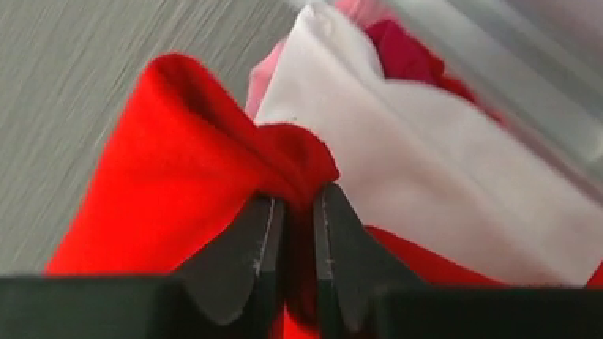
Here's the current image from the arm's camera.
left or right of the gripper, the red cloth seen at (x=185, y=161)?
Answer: Left.
